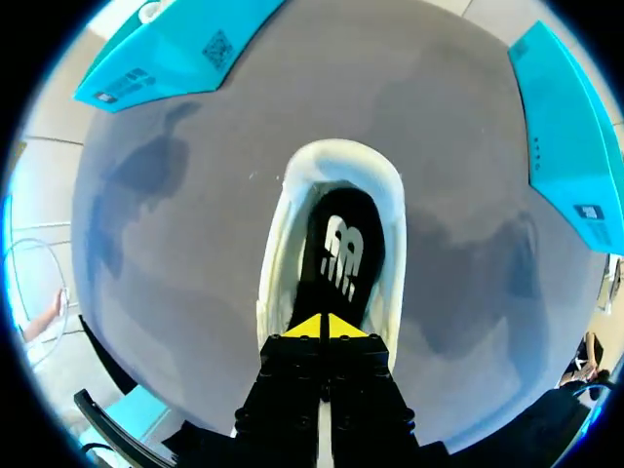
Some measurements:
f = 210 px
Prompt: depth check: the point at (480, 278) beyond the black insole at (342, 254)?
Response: Yep

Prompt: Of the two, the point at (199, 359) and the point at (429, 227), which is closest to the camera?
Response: The point at (429, 227)

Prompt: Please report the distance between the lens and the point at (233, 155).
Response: ~181 millimetres

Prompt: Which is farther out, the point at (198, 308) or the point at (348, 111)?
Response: The point at (198, 308)

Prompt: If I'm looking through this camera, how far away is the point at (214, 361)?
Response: ~210 millimetres

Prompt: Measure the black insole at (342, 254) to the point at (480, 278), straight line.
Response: ~165 millimetres

